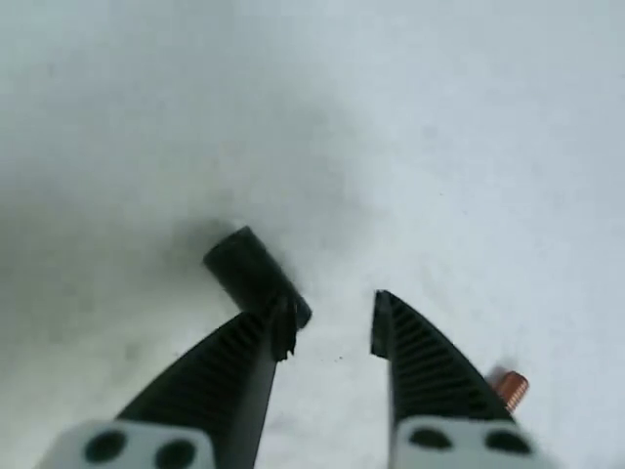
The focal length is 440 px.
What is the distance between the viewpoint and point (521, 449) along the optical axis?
0.243 ft

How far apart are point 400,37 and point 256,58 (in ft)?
0.177

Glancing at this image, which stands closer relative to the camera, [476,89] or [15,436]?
[15,436]

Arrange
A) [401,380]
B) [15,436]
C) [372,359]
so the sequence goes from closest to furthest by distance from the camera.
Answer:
[401,380] → [15,436] → [372,359]

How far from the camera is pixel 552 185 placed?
18.0 cm

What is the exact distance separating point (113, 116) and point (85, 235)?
0.035m

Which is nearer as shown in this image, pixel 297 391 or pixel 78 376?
pixel 78 376

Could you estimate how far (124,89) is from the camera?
12.8 cm

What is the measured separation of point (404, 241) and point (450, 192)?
0.087 feet

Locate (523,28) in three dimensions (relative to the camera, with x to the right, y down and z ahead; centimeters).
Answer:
(7.9, -8.2, 17.6)

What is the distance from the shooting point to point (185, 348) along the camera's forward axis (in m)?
0.133

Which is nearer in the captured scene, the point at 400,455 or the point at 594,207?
the point at 400,455

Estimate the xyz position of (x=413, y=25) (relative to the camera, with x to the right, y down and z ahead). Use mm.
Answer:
(32, -75, 159)

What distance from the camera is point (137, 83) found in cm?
12.9

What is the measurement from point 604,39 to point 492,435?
0.190 meters

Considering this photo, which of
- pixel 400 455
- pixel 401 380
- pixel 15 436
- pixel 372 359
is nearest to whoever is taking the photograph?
pixel 400 455

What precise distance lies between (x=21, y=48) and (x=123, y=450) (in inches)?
4.33

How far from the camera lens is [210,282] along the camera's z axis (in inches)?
5.35

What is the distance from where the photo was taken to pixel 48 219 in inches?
4.78

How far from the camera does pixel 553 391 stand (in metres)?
0.181

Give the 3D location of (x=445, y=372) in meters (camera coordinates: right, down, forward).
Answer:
(0.026, 0.030, 0.096)

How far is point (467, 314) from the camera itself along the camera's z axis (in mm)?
167

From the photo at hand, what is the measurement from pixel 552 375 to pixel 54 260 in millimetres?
185
